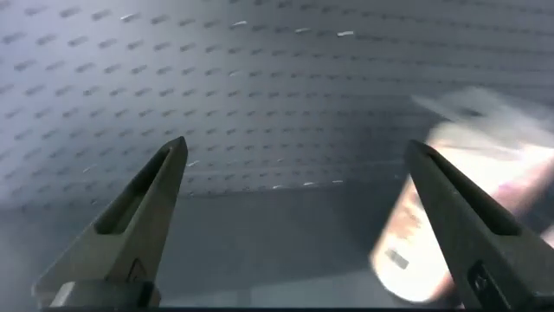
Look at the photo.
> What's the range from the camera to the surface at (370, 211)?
44.5 cm
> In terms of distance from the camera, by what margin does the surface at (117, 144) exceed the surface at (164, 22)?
6.3 cm
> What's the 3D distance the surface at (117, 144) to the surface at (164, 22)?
17.1 cm
